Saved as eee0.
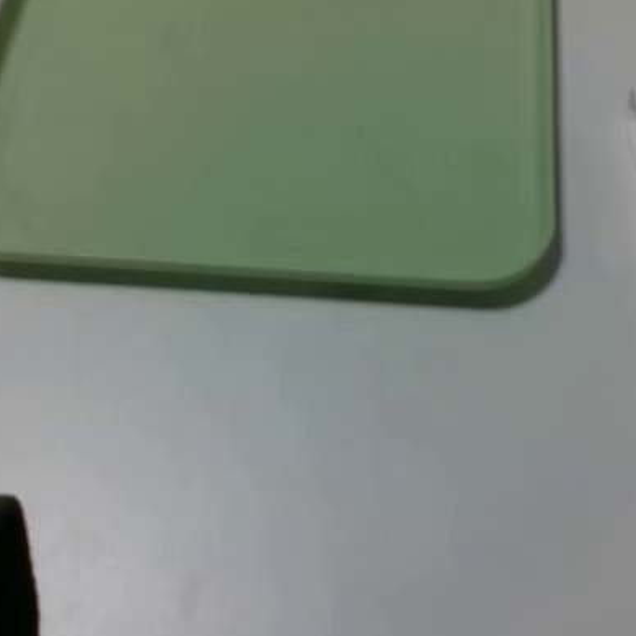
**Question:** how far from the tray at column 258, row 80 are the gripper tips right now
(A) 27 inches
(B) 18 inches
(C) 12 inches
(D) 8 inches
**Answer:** (C)

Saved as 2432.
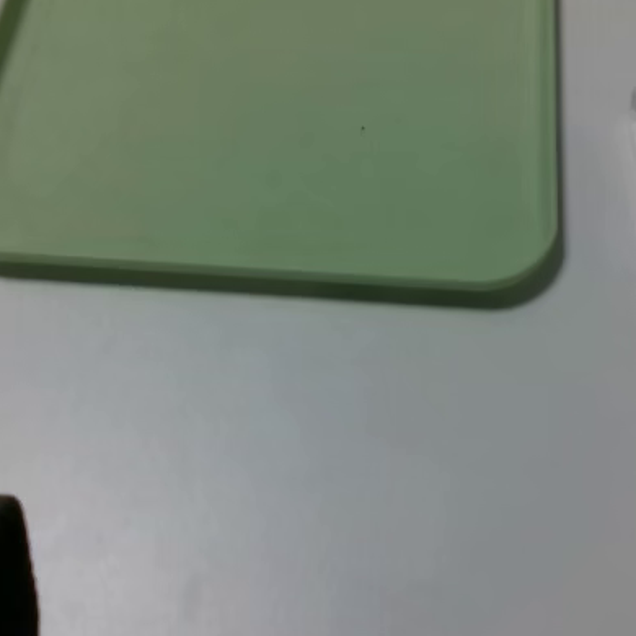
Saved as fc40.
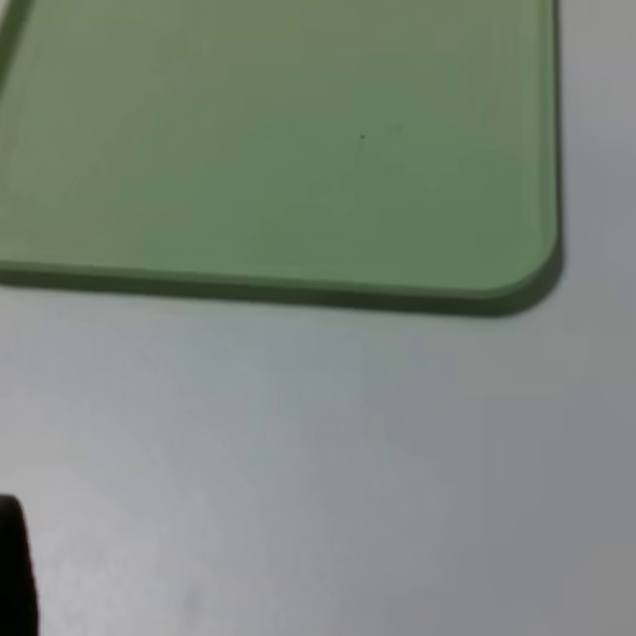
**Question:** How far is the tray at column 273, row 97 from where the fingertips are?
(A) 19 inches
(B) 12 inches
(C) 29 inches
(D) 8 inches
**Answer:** (B)

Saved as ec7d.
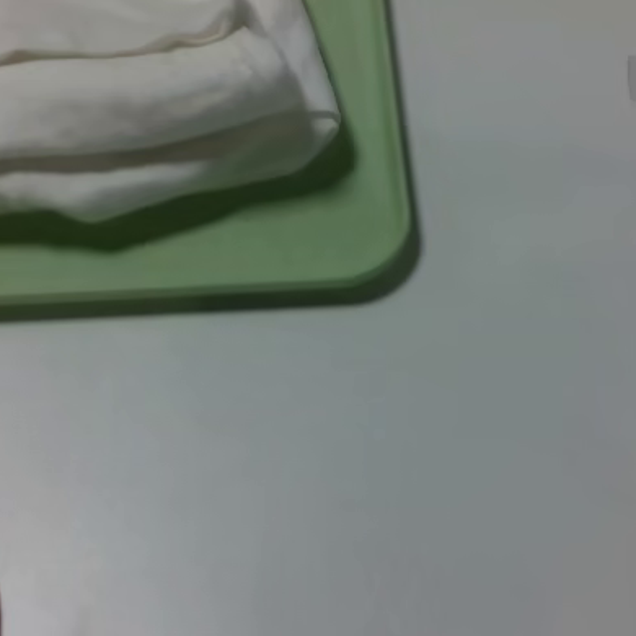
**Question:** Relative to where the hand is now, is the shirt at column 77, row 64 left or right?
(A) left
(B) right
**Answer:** (A)

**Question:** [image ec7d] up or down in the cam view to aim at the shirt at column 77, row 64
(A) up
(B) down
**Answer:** (A)

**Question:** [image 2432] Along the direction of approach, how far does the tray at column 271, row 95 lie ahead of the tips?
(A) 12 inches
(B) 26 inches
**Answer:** (A)

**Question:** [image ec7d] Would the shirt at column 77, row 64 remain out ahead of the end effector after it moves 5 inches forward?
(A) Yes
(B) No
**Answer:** (A)

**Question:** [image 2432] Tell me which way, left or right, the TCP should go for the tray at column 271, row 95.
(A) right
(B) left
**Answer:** (B)

